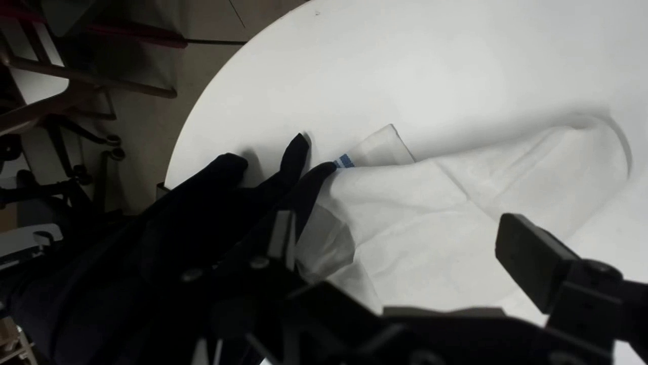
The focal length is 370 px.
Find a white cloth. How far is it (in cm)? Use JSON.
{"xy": [397, 241], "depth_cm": 40.3}
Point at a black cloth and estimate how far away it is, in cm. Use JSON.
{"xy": [102, 303], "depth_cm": 32.4}
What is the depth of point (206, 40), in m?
1.494
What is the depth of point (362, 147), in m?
0.433
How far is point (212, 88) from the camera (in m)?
0.522
